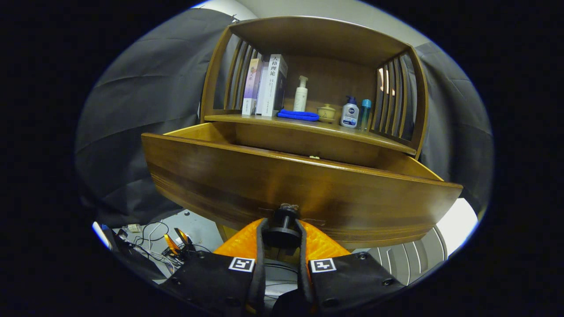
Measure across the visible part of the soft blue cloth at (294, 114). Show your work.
Real span ≈ 13.6 cm
Opposite edges: (277, 113), (319, 117)
Apparent span = √((319 − 277)² + (117 − 113)²) = 42 px
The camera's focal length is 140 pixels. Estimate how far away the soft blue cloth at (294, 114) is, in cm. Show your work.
Depth = focal length × real span ÷ apparent span = 140 × 13.6 ÷ 42 = 45.3 cm
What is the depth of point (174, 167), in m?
0.16
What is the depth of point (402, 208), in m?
0.13
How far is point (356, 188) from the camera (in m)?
0.13
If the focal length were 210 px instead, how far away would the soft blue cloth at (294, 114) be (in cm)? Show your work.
Depth = focal length × real span ÷ apparent span = 210 × 13.6 ÷ 42 = 68.0 cm
